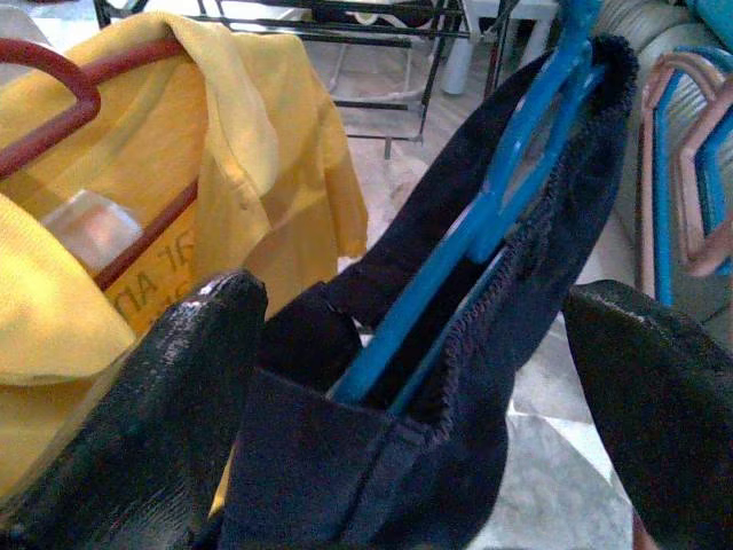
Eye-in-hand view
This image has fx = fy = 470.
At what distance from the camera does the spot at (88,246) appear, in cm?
around 24.2 centimetres
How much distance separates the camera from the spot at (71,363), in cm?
around 17.9 centimetres
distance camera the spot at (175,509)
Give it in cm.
around 6.7 centimetres
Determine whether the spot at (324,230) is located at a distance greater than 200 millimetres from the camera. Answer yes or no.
yes
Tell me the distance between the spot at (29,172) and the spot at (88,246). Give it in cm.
around 4.3 centimetres
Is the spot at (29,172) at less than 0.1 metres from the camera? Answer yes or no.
no
